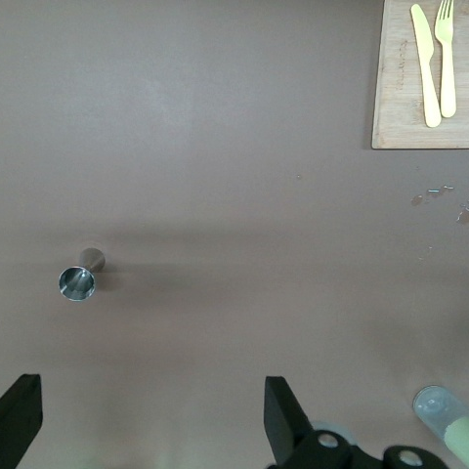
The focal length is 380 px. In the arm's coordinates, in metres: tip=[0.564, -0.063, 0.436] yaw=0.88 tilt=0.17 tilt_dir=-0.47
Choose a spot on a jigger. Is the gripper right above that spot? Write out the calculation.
Jigger: at (74, 282)
Going straight down, the gripper lands at: (161, 208)
Error right in the image ≈ -0.129 m
Error up in the image ≈ -0.094 m
Image right, in the arm's axes = (cos(yaw), sin(yaw)) = (cos(0.88), sin(0.88)) = (0.637, 0.771)
Image up, in the arm's axes = (-sin(yaw), cos(yaw)) = (-0.771, 0.637)
Move = error right * image right + error up * image up = -0.129 * (0.637, 0.771) + (-0.094) * (-0.771, 0.637) = (-0.010, -0.159) m
New position = tip + move = (0.564, -0.063) + (-0.010, -0.159) = (0.554, -0.222) m
Length of the move = sqrt((-0.010)^2 + (-0.159)^2) = 0.159 m
Lined up (within 0.02 m)? 0.159 >= 0.02, so no
